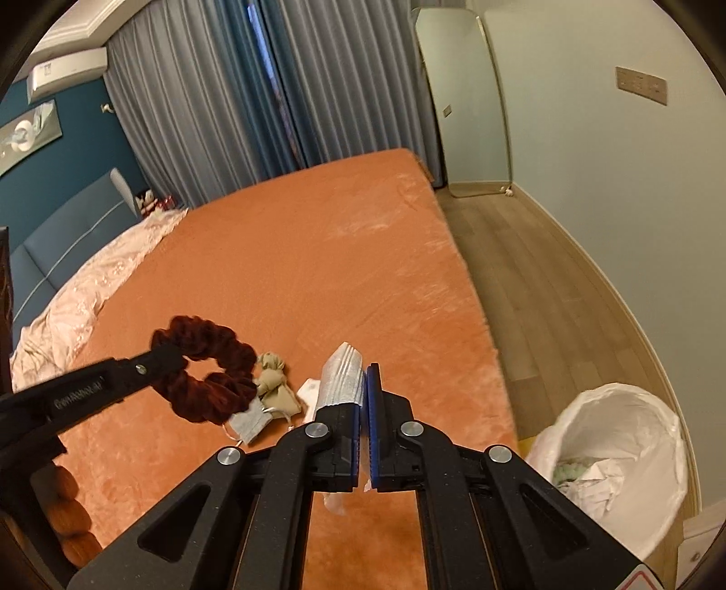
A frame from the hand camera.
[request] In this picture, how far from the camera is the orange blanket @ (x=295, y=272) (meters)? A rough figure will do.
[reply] 0.65 meters.
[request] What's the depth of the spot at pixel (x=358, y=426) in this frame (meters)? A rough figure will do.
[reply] 0.09 meters.
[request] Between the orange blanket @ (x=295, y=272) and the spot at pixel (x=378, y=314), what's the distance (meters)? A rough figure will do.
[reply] 0.26 meters.
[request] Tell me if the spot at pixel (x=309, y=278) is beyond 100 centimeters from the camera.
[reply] No.
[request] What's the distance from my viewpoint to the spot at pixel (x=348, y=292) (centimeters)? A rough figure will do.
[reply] 55 centimeters.
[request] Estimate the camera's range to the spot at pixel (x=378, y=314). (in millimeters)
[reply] 487 millimeters.
